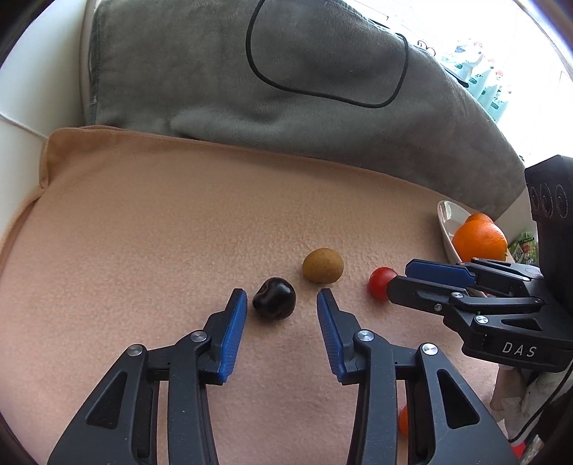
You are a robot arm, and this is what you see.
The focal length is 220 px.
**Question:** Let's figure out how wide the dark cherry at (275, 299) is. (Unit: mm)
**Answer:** 24 mm.

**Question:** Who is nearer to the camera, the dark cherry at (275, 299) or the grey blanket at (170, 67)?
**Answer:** The dark cherry.

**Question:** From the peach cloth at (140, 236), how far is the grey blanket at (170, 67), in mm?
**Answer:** 171 mm.

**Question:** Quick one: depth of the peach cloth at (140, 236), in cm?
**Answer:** 13.4 cm.

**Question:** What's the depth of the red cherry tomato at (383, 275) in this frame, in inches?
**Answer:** 5.8 in.

